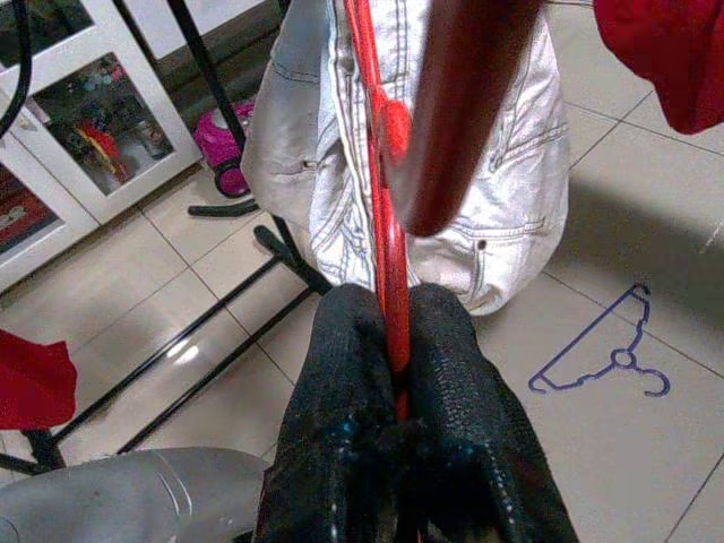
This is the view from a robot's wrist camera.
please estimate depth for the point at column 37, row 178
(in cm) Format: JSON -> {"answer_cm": 115.0}
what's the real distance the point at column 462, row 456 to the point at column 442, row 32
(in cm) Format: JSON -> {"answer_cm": 4.9}
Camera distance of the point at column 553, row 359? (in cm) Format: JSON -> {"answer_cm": 87.7}
